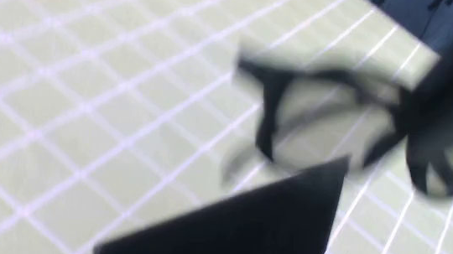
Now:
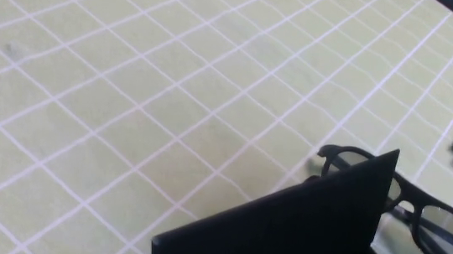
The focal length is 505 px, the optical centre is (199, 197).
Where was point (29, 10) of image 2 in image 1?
out of view
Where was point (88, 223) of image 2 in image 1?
[28, 234]
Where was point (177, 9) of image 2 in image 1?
[128, 6]
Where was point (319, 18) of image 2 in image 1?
[272, 22]
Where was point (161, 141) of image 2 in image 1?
[110, 145]
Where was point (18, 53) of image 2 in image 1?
out of view
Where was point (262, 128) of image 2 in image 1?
[215, 134]
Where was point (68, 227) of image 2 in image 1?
[5, 238]
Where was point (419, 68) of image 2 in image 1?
hidden
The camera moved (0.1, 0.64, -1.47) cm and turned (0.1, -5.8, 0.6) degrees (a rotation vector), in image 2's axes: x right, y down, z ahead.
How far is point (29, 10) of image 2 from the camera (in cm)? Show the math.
In image 1: out of view, so can't triangulate
Depth by eye ≈ 41.6 cm
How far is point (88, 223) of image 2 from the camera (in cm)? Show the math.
In image 1: (28, 234)
Lens distortion: small
With the camera's turn undone = (28, 234) rotated by (-0.1, 5.8, -0.6) degrees = (84, 235)
Disparity in y = 235 − 223 = 12 px
Pixels from centre = 235 − 197 = 38 px
Depth = (focal length × move down − pixels from centre × move ahead) / disparity = (505 × 0.64 − 38 × (-1.47)) / 12 = (323.2 − (-55.86)) / 12 = 379.06 / 12 = 31.6 cm
